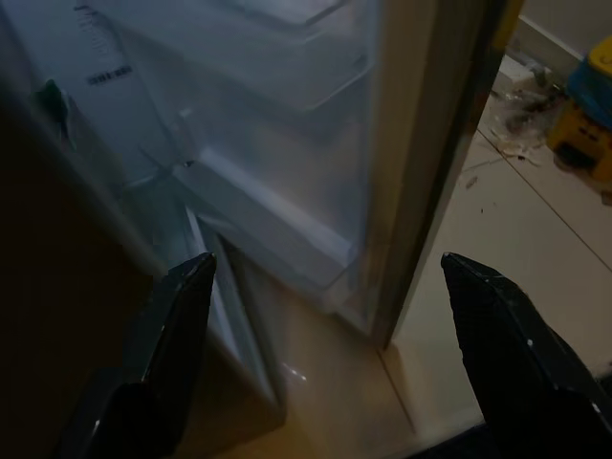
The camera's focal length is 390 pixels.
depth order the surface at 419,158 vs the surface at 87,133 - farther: the surface at 87,133
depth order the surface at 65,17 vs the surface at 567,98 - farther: the surface at 567,98
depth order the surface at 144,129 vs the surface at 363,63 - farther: the surface at 144,129
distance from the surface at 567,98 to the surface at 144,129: 1068 mm
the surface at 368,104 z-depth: 276 mm
